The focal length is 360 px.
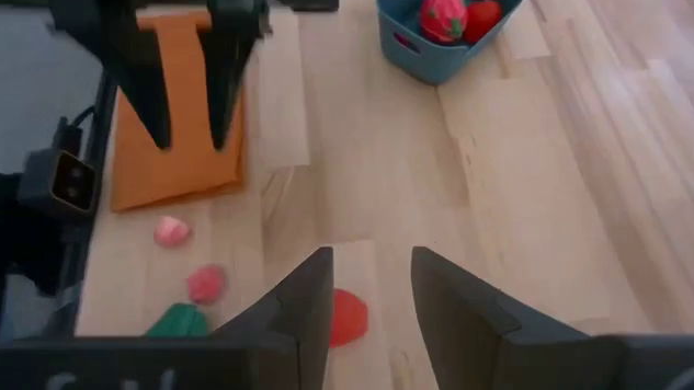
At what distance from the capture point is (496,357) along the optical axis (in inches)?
2.37

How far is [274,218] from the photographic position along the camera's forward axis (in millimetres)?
315

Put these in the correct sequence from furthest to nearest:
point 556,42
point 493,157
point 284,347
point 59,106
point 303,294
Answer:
point 556,42 → point 59,106 → point 493,157 → point 303,294 → point 284,347

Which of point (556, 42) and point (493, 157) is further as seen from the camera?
point (556, 42)

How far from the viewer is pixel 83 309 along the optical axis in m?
0.285

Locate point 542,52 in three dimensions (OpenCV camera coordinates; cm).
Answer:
(21.5, -15.7, 39.2)

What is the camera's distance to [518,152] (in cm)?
34.0

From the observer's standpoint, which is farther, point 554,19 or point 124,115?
point 554,19

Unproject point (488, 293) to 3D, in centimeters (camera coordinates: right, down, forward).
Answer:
(3.0, 2.1, 7.4)

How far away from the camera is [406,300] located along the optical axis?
0.940ft

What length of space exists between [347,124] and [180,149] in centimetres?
15.8

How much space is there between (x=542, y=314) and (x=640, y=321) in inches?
11.87

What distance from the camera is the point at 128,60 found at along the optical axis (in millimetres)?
190

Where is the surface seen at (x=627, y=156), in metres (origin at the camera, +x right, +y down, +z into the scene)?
(0.267, -0.037, 0.339)

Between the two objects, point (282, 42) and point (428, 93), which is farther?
point (282, 42)

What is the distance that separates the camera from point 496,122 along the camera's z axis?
0.355m

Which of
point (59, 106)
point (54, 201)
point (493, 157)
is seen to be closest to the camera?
point (54, 201)

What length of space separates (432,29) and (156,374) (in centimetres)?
37.9

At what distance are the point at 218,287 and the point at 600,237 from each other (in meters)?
0.325

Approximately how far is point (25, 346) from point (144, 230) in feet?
1.033

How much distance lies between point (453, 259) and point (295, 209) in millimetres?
142

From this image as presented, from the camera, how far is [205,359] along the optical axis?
34 millimetres

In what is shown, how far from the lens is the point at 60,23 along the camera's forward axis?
17.2 cm
